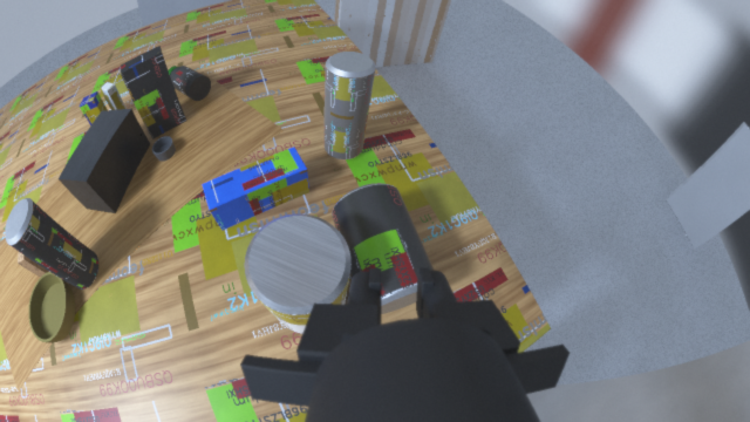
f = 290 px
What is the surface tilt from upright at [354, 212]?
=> Around 53°
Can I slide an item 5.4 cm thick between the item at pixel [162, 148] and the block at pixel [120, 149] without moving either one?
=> Nope
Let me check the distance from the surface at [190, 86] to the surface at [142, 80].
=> Around 9.9 cm
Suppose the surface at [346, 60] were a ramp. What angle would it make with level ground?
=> Around 0°
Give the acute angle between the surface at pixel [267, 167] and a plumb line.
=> Around 90°
